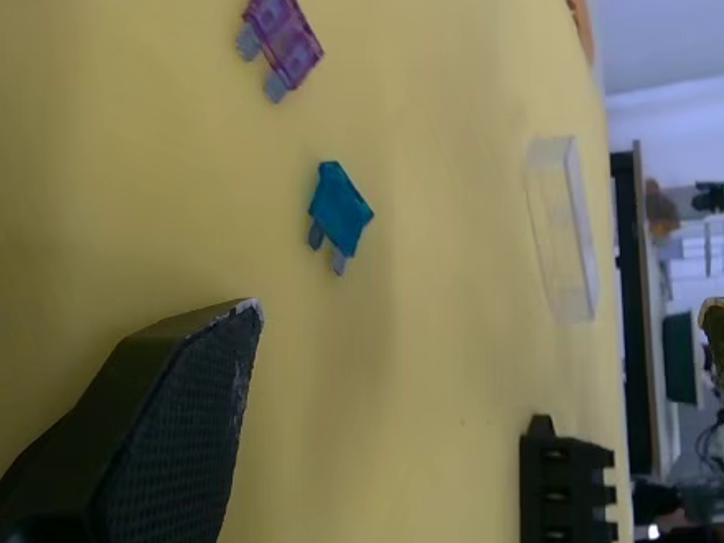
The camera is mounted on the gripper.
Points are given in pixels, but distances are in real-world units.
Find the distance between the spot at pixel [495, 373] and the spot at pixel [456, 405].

2.0in.

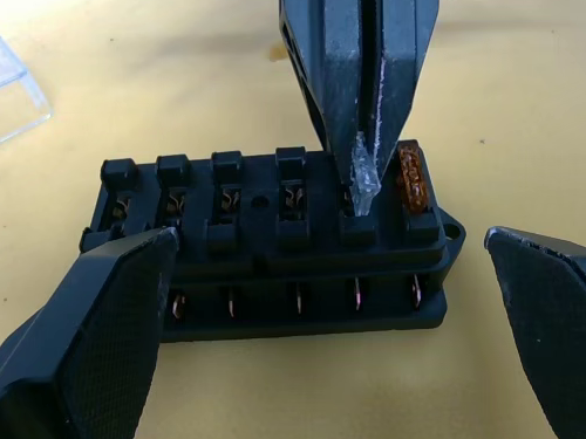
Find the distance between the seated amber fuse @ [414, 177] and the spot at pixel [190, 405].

3.1in.

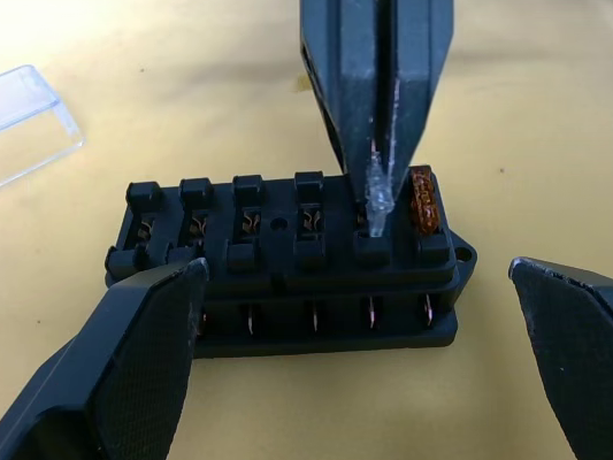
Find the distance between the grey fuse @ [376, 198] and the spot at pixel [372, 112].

0.7in.

